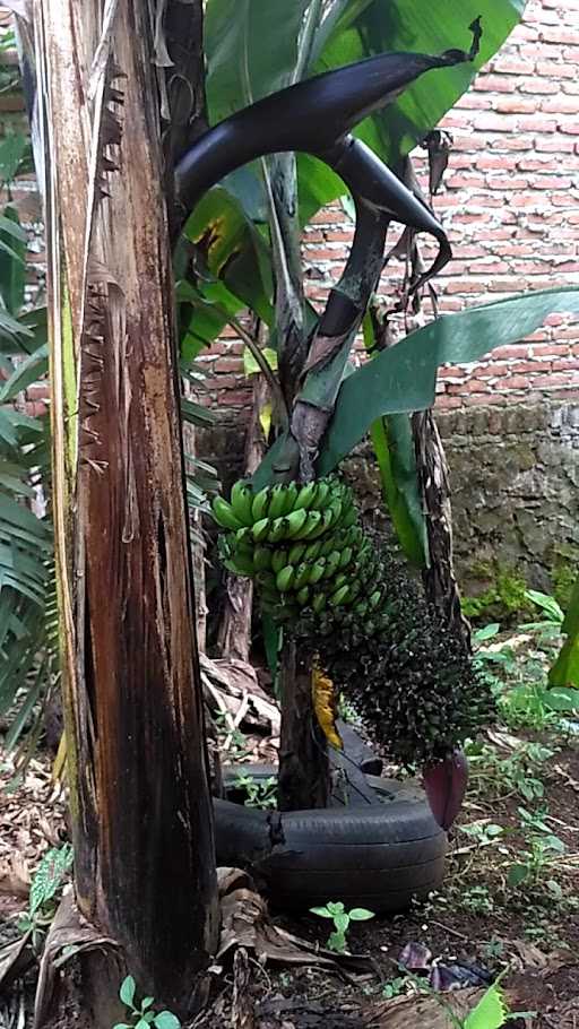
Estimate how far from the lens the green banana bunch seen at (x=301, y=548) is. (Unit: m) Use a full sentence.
From where the picture was taken, the green banana bunch seen at (x=301, y=548) is about 2.64 meters away.
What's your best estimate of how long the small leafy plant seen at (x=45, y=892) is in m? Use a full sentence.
End to end, the small leafy plant seen at (x=45, y=892) spans about 0.24 meters.
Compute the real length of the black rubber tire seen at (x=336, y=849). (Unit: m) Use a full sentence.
The maximum extent of the black rubber tire seen at (x=336, y=849) is roughly 0.54 meters.
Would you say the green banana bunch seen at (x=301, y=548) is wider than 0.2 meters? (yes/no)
yes
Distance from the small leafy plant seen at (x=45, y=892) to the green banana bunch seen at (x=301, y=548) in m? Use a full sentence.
The real-world distance between the green banana bunch seen at (x=301, y=548) and the small leafy plant seen at (x=45, y=892) is approximately 0.99 meters.
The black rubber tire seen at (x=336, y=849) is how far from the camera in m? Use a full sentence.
The z-distance from the camera to the black rubber tire seen at (x=336, y=849) is 3.00 meters.
